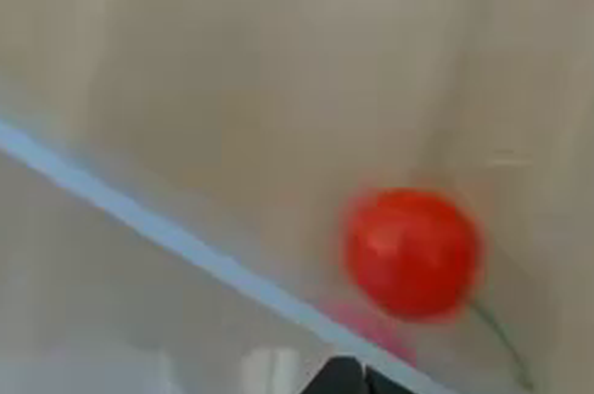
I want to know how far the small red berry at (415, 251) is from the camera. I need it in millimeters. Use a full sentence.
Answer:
Relative to the camera, the small red berry at (415, 251) sits at a depth of 145 millimeters.
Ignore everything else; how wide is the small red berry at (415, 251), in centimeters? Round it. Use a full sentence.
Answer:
The small red berry at (415, 251) has a width of 3 centimeters.
